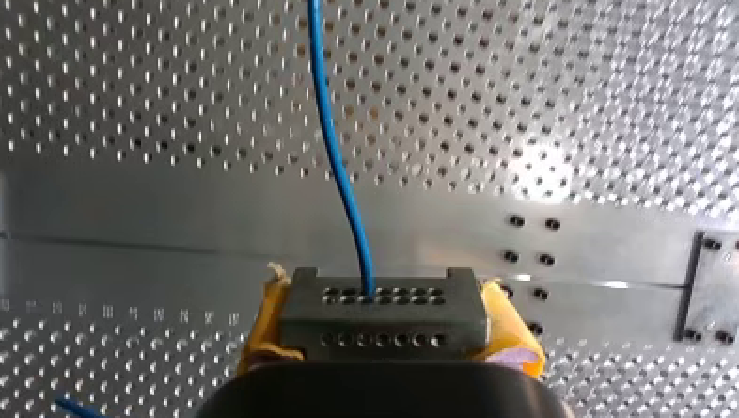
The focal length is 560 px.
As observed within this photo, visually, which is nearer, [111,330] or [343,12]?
[343,12]

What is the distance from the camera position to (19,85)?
427 millimetres

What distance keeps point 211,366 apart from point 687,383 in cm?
42.2

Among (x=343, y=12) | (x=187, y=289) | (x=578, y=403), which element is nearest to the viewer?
(x=343, y=12)

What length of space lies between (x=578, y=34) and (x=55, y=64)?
398mm

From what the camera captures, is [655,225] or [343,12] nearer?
[343,12]

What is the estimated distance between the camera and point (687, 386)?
0.508 meters

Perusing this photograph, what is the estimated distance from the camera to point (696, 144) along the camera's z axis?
46.9cm

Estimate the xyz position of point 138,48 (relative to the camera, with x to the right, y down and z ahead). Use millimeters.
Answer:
(-172, -120, 429)

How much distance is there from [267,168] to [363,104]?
9.1 centimetres

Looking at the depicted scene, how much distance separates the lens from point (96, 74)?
43.1 cm

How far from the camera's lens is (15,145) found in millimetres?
436

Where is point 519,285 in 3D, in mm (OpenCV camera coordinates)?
(129, 65, 481)

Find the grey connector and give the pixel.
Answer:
(382, 311)

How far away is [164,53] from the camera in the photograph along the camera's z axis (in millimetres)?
431

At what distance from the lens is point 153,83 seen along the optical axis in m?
0.434

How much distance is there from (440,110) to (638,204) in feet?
0.611

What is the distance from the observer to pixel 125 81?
0.432m
